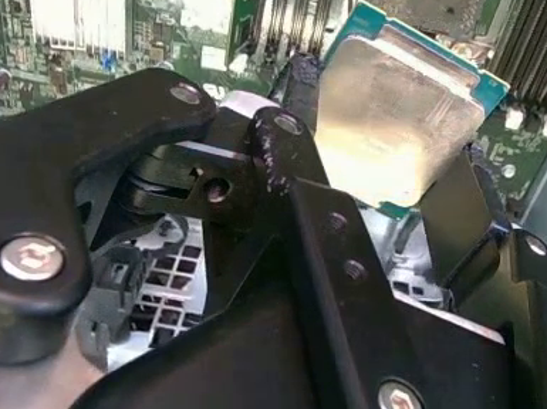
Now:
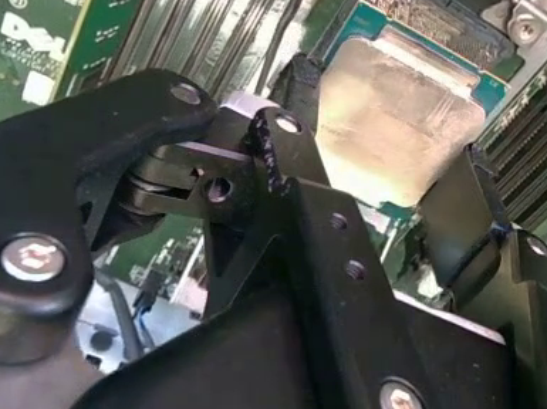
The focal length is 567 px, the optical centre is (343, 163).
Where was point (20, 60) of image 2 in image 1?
[195, 40]
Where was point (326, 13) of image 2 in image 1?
out of view
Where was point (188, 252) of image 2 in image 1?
hidden
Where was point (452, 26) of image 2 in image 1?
out of view
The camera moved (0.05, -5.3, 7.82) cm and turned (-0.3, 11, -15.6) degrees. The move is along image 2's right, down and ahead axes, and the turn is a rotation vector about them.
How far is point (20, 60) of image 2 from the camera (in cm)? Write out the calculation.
Same point in image 1: (195, 40)
Lens distortion: small
Corrected for the turn = (195, 40) rotated by (0.3, -11, 15.6) degrees = (115, -24)
Disparity in x = 115 - 20 = 95 px
Pixels from centre = 115 - 343 = -228 px
Depth = (focal length * move right - pixels from centre * move ahead) / disparity = (567 * 0.05 - (-228) * 7.82) / 95 = (28.35 - (-1782.96)) / 95 = 1811.31 / 95 = 19.1 cm
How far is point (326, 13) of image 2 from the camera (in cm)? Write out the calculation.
Same point in image 1: out of view, so can't triangulate
Depth by eye ~ 16.9 cm
